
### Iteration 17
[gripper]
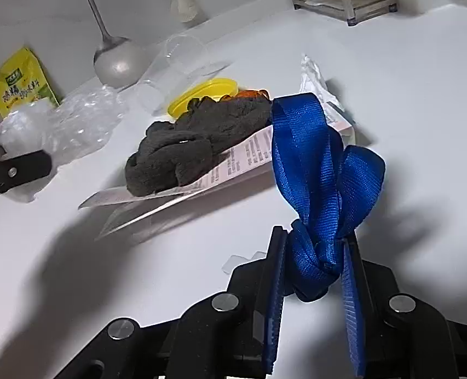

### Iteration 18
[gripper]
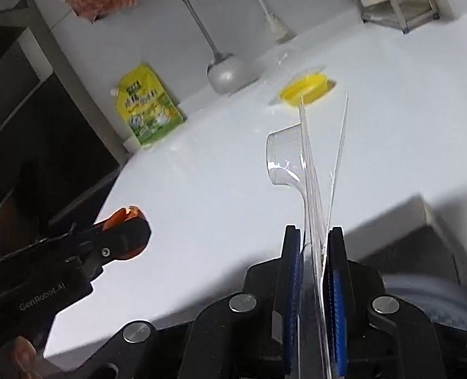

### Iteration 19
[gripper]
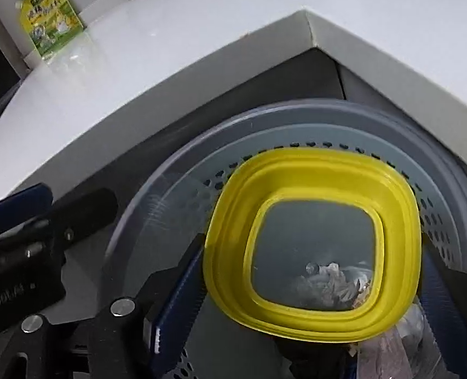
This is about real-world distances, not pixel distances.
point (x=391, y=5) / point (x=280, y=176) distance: 14.9 cm.
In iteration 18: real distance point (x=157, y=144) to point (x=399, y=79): 55.5 cm.
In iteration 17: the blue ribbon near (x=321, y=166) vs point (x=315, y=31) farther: Point (x=315, y=31).
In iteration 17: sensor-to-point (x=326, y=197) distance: 11.1 cm.
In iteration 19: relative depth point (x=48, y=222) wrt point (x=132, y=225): -14.2 cm.
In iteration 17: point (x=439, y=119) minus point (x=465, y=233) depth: 6.2 cm.
